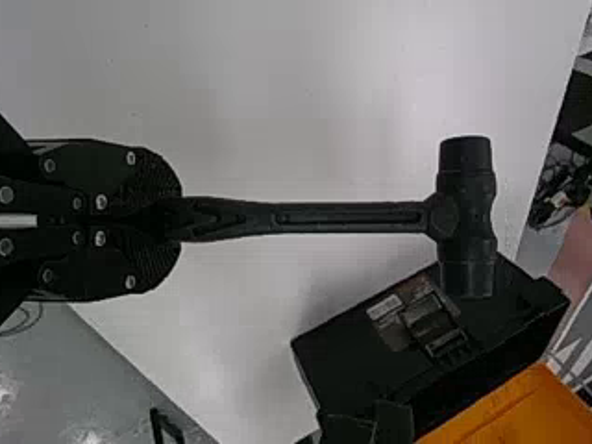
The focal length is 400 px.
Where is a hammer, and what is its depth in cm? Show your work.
Location: (450, 217)
Edges: (169, 225), (489, 216)
Apparent size = √((489 - 169)² + (225 - 216)²) = 320 px
Real size ≈ 13.8 cm
Distance = focal length × real size / apparent size = 400 × 13.8 / 320 = 17.2 cm
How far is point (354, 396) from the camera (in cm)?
46.4
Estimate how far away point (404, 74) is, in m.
0.366
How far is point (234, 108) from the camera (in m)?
0.311
